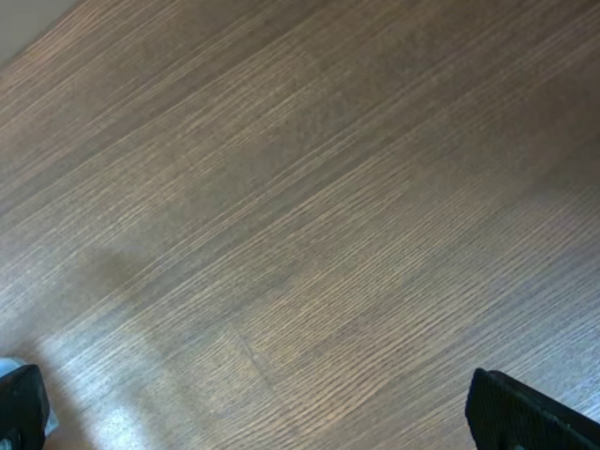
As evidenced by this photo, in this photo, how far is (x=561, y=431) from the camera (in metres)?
0.07

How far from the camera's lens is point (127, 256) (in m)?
0.33

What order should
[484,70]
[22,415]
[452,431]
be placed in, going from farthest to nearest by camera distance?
[484,70] → [452,431] → [22,415]

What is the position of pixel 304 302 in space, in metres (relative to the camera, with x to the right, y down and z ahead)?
(0.003, 0.056, 0.323)

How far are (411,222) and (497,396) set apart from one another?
0.803 feet

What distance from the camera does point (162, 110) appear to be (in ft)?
1.13

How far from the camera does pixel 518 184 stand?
327 millimetres

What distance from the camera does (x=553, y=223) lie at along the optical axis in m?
0.32

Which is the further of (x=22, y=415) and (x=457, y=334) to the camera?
(x=457, y=334)

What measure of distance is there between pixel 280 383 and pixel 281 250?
0.316 feet

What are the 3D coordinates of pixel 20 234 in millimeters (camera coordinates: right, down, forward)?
(-226, 8, 337)

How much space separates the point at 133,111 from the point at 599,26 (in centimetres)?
35.8

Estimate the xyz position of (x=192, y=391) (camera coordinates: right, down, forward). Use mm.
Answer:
(-80, 123, 319)

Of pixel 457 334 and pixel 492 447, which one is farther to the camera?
pixel 457 334

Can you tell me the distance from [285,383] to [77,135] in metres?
0.26

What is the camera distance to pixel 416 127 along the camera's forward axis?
33.4 centimetres

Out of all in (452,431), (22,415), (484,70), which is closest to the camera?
(22,415)

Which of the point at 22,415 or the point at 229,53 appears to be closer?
the point at 22,415

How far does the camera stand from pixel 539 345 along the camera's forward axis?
313mm

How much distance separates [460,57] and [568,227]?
0.480 ft

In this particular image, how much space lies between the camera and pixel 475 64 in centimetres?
33.8

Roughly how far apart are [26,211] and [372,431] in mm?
315

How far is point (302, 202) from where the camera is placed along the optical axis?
0.33 m
